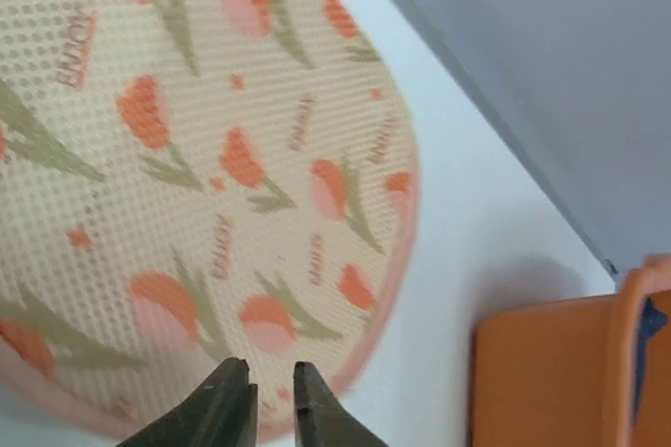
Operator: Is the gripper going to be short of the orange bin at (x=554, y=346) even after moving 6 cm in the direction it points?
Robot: Yes
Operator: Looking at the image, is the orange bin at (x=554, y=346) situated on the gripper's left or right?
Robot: right
